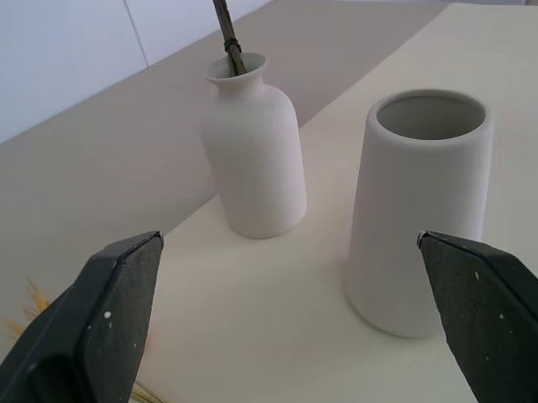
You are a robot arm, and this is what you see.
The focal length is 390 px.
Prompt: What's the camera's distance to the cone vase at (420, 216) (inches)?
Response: The cone vase at (420, 216) sits 7.4 inches from the camera.

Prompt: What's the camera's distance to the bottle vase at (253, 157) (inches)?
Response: The bottle vase at (253, 157) sits 11.1 inches from the camera.

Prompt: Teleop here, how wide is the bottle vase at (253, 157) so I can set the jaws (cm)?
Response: Width-wise, the bottle vase at (253, 157) comes in at 7.2 centimetres.

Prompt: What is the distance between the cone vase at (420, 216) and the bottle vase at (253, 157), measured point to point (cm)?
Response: The Euclidean distance from the cone vase at (420, 216) to the bottle vase at (253, 157) measures 13.2 centimetres.

